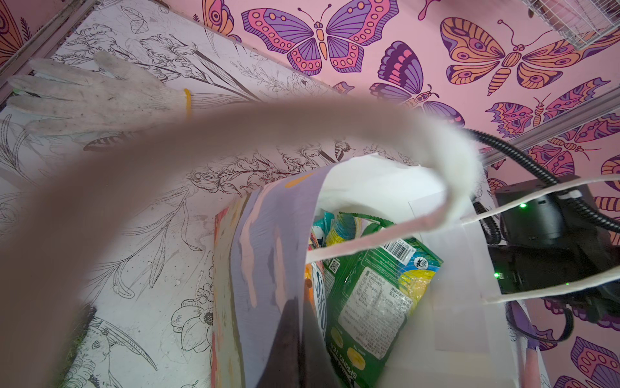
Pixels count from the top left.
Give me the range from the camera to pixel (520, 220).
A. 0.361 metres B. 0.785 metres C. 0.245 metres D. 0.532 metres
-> C
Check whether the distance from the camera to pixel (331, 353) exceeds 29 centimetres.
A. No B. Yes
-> A
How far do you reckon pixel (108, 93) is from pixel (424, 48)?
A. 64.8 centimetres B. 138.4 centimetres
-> A
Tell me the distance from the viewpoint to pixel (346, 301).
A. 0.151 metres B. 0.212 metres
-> B
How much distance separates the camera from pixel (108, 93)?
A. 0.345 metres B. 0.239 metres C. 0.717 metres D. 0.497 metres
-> A
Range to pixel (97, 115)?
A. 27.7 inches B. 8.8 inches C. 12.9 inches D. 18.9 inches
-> C
